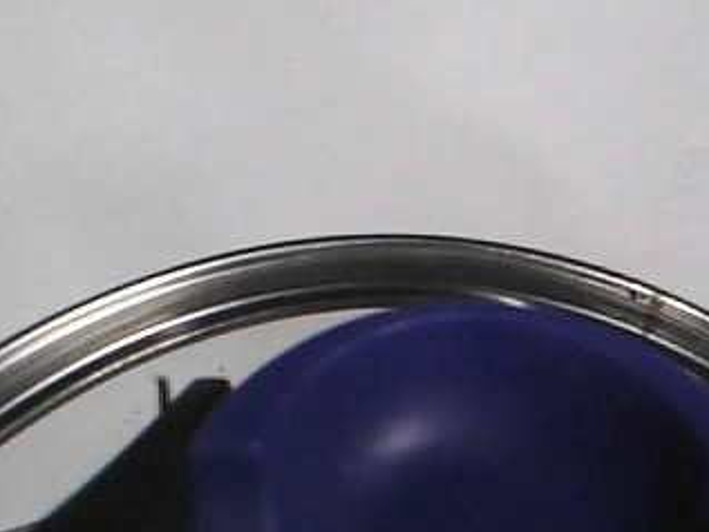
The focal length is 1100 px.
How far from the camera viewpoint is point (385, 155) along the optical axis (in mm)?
410

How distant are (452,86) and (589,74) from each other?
5.9 cm

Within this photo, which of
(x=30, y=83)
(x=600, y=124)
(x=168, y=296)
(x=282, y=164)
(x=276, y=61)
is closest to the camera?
(x=168, y=296)

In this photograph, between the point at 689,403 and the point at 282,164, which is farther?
the point at 282,164

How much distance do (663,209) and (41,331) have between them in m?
0.349

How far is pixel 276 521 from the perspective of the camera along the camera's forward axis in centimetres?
10.6

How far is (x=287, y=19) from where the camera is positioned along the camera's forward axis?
0.364 m

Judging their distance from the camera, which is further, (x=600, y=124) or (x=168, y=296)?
(x=600, y=124)

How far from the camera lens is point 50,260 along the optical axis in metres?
0.385

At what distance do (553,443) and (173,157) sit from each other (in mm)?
280

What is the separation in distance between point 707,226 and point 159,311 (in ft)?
1.191

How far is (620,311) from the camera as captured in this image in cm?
18.9

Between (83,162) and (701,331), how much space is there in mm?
236

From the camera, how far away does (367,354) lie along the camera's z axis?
118 mm

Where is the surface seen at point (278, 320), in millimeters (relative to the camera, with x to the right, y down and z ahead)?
(-12, 9, 188)

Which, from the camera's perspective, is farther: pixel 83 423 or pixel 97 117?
pixel 97 117

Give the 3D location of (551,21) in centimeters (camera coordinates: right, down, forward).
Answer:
(7.3, -9.1, 40.0)

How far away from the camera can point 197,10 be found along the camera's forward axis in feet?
1.153

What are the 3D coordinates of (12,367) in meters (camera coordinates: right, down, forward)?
(-0.050, 0.014, 0.174)

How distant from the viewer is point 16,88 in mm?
346

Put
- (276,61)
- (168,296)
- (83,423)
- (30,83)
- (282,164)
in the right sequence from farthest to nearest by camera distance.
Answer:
1. (282,164)
2. (276,61)
3. (30,83)
4. (168,296)
5. (83,423)

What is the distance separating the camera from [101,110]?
0.360 metres
